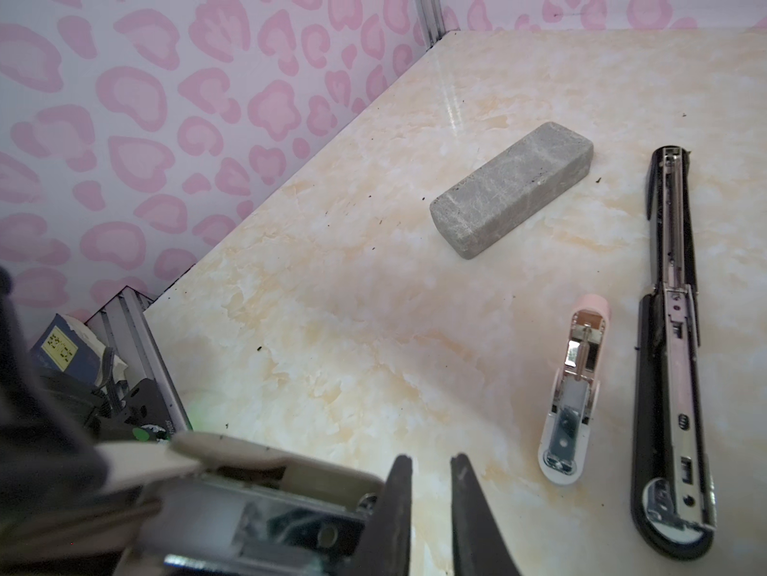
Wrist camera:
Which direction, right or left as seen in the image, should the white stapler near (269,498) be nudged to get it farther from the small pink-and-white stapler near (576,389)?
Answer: left
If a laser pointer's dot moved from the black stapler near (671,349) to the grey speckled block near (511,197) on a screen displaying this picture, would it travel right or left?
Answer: left
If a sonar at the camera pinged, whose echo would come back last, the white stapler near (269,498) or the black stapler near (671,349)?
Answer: the black stapler
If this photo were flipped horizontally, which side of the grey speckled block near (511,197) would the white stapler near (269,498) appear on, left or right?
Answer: right
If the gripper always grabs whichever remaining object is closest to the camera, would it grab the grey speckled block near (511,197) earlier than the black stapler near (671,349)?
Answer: no
